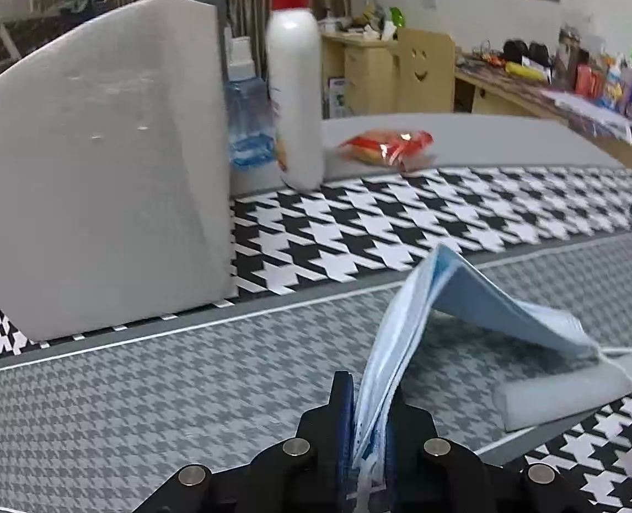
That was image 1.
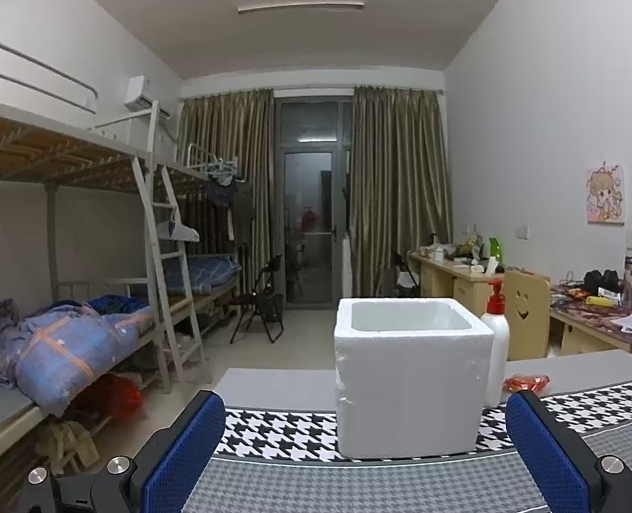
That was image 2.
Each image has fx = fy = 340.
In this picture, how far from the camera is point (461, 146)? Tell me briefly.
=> The distance between the lens and point (461, 146) is 336.9 cm.
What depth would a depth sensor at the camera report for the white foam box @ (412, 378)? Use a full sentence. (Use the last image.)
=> The camera sees the white foam box @ (412, 378) at a depth of 32.9 cm.
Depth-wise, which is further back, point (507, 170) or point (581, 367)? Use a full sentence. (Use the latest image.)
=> Comparing point (581, 367) and point (507, 170), the more distant object is point (507, 170).
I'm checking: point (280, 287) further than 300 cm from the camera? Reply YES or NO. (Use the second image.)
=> YES
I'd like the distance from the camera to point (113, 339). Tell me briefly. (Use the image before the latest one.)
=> By my estimate, point (113, 339) is 17.6 cm from the camera.
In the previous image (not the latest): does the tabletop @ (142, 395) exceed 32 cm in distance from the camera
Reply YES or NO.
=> NO
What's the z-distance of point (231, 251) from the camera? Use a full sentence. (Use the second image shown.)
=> The estimated depth of point (231, 251) from the camera is 392.7 cm.
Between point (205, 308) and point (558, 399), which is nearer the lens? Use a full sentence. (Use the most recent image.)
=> Weighing point (558, 399) against point (205, 308) for camera distance, the nearer is point (558, 399).
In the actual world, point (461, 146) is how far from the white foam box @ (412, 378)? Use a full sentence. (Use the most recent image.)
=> The vector from point (461, 146) to the white foam box @ (412, 378) has a length of 364.4 cm.
